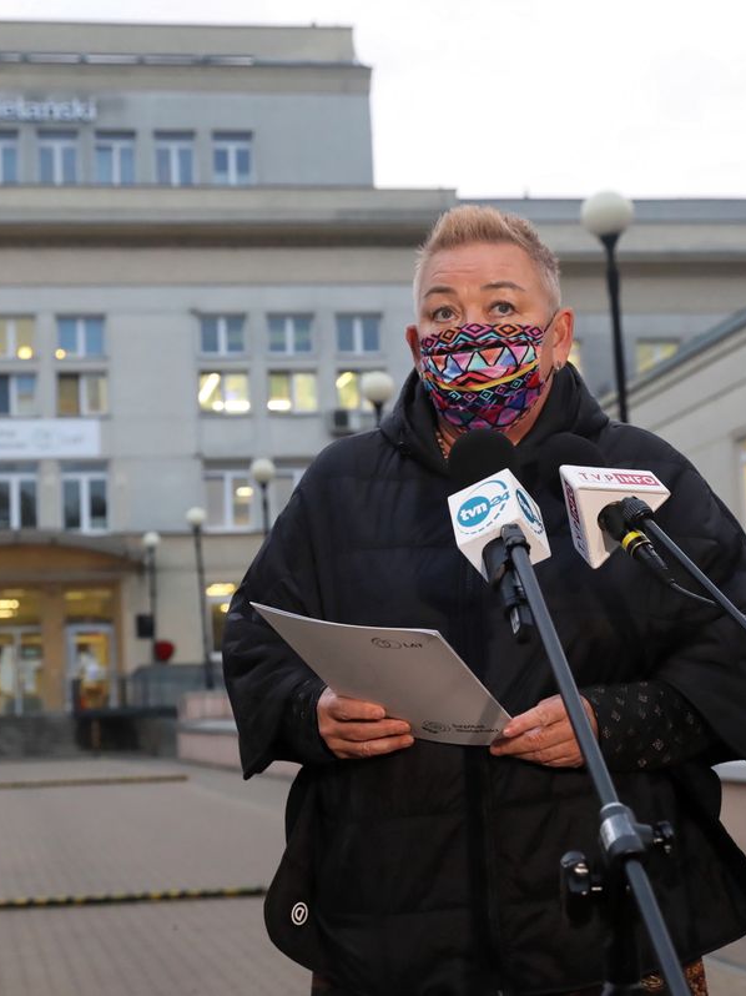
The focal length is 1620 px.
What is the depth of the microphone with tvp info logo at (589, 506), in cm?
266.6
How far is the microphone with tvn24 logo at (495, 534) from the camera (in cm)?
258.2
